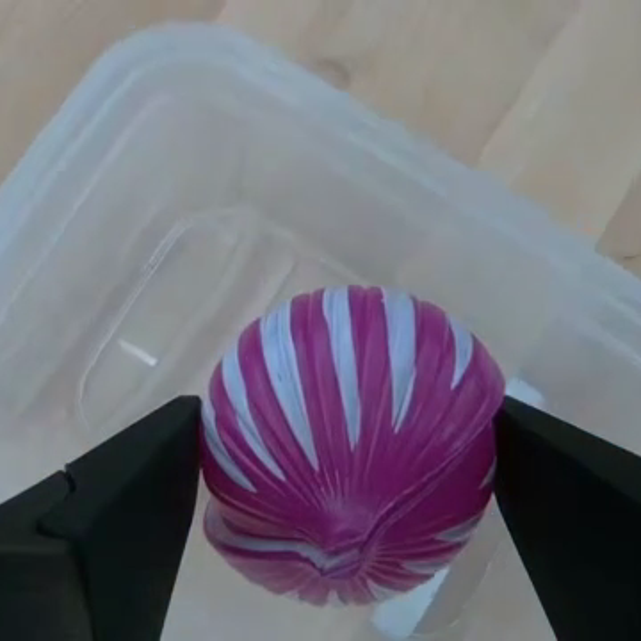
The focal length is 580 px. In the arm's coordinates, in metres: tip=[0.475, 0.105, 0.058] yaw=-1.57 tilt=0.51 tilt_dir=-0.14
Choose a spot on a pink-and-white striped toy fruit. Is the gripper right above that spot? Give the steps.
Pink-and-white striped toy fruit: at (349, 442)
Where the gripper would land: (349, 425)
Offset right in the image ≈ -0.003 m
Offset up in the image ≈ -0.002 m
Image right, in the arm's axes = (cos(yaw), sin(yaw)) = (cos(-1.57), sin(-1.57)) = (0.001, -1.000)
Image up, in the arm's axes = (-sin(yaw), cos(yaw)) = (1.000, 0.001)
Move = offset right · image right + offset up · image up = -0.003 · (0.001, -1.000) + (-0.002) · (1.000, 0.001) = (-0.002, 0.003) m
Goal = tip + move = (0.475, 0.105) + (-0.002, 0.003) = (0.473, 0.108) m
Length of the move = √((-0.002)² + 0.003²) = 0.004 m
Lined up (within 0.02 m)? 0.004 < 0.02, so yes
